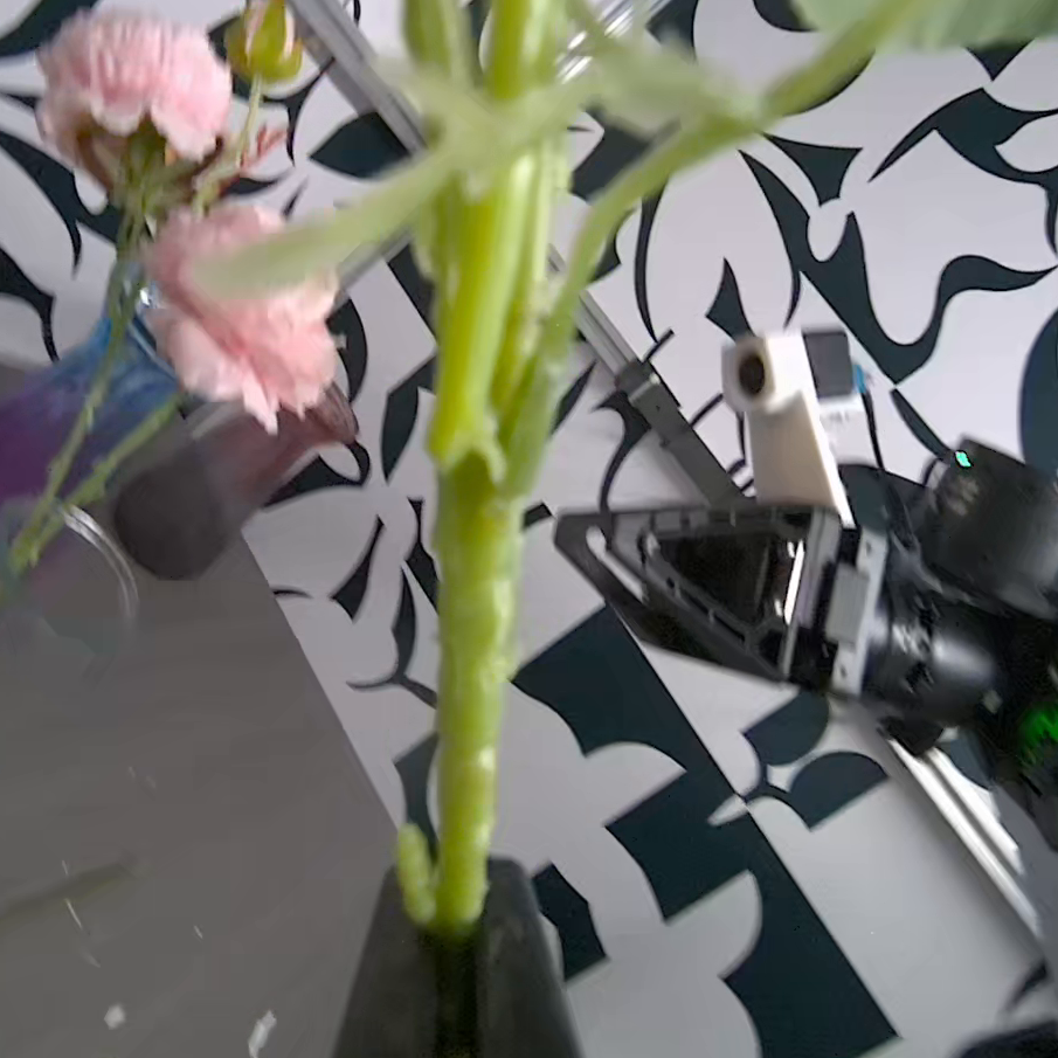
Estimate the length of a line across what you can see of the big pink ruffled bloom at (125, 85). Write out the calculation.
True size ≈ 6.8 cm
Endpoints: (46, 85), (230, 85)
Size in the image = 230 − 46 = 184 px
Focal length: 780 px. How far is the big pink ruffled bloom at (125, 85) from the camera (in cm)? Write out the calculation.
Distance = focal length × true size / size in the image = 780 × 6.8 / 184 = 28.8 cm
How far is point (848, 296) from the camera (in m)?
0.777
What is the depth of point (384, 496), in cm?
91.2
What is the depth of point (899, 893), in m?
0.698
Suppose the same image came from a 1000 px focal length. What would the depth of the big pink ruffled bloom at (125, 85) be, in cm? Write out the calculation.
Distance = focal length × true size / size in the image = 1000 × 6.8 / 184 = 37.0 cm
